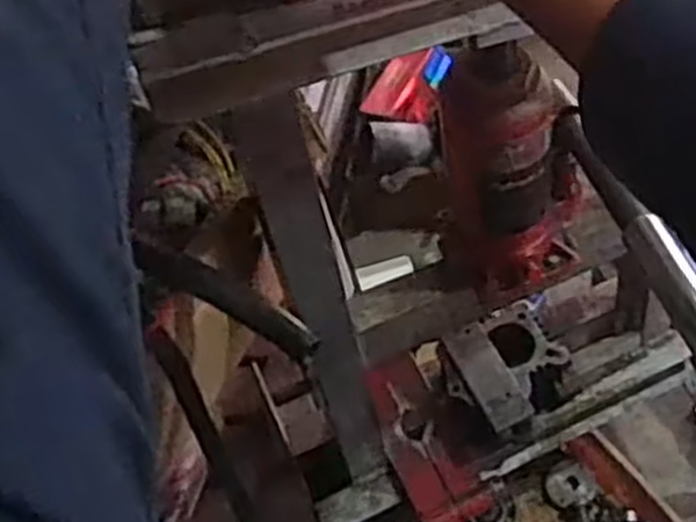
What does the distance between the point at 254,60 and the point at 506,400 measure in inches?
16.93

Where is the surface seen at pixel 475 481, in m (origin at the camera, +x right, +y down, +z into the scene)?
(0.118, 0.197, 0.845)

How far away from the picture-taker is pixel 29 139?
303mm

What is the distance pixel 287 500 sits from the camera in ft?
3.404

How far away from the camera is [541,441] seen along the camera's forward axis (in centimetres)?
90.0

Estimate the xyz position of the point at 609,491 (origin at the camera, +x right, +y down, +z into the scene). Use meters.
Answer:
(0.291, 0.257, 1.012)

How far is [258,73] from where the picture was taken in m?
0.487

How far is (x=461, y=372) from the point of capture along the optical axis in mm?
840

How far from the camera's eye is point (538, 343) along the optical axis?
84.1cm

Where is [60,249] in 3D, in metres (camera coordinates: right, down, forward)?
(-0.076, -0.004, 0.295)

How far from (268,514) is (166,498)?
0.494ft

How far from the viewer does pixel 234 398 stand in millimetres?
1033

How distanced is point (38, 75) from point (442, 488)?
2.011 feet

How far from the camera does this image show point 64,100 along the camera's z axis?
12.52 inches

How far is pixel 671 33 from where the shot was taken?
0.941 ft
